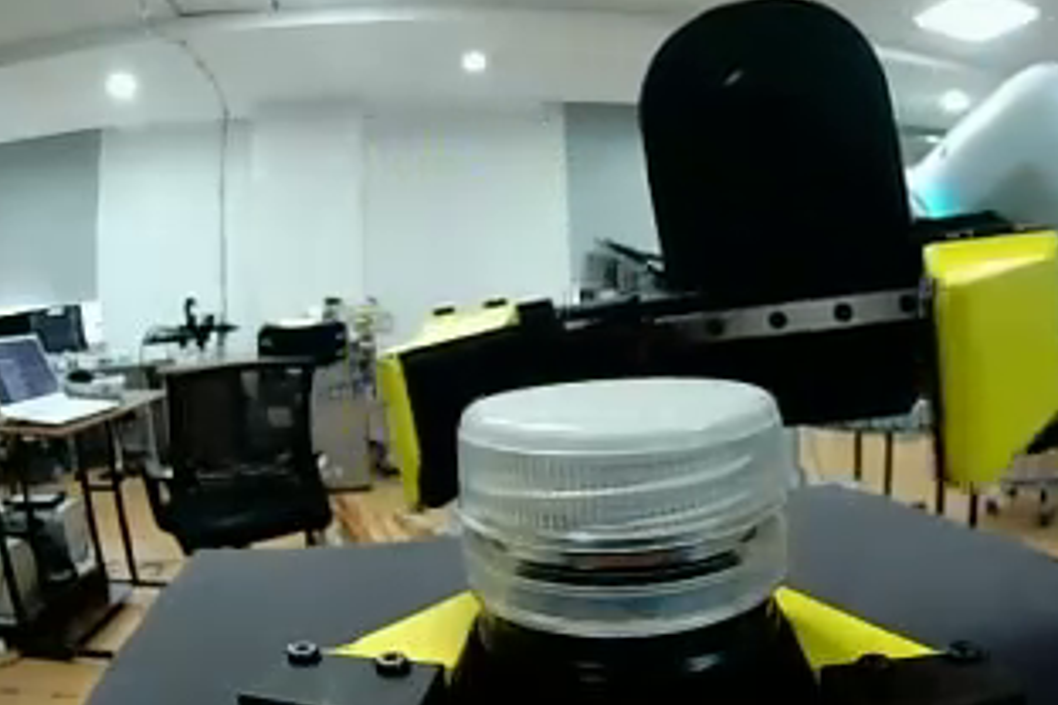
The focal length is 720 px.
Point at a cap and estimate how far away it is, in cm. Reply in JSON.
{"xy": [618, 503], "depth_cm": 7.9}
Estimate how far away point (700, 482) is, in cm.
8.1
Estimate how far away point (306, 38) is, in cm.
294.6
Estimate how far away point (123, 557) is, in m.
2.201
